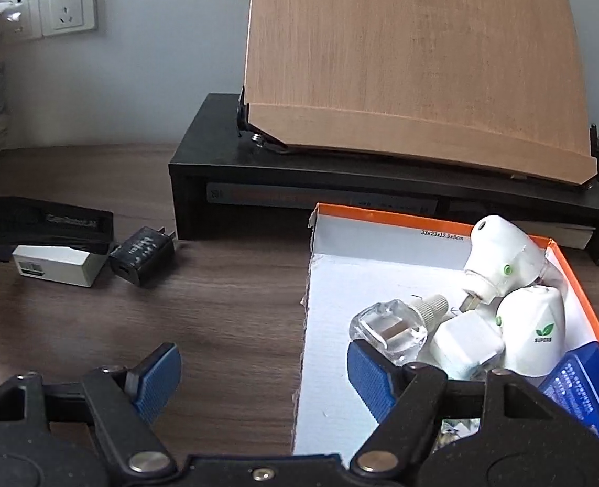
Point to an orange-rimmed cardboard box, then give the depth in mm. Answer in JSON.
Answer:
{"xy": [311, 348], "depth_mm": 259}

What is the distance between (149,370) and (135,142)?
477 mm

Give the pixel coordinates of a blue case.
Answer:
(591, 398)

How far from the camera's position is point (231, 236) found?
350 millimetres

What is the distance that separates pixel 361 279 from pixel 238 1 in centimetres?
35.0

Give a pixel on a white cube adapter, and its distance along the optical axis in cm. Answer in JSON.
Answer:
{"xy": [467, 346], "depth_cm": 23.6}

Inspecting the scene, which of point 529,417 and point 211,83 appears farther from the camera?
point 211,83

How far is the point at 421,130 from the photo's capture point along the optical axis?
0.319 metres

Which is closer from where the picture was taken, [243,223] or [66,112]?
[243,223]

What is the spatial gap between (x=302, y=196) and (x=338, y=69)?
0.417 feet

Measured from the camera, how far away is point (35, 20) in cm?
37.3

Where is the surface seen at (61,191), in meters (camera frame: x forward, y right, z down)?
(0.387, -0.272, -0.062)

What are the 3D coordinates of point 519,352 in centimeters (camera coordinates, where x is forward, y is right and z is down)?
(23.0, 15.2, 7.2)

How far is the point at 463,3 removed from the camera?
32.7 cm

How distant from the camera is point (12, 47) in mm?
392

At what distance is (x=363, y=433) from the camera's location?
0.212 metres

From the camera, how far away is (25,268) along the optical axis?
0.272 metres

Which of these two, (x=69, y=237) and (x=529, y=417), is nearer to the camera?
(x=529, y=417)

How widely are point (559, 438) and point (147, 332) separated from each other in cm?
25.5

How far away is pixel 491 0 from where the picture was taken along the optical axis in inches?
12.95

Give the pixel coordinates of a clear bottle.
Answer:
[387, 327]
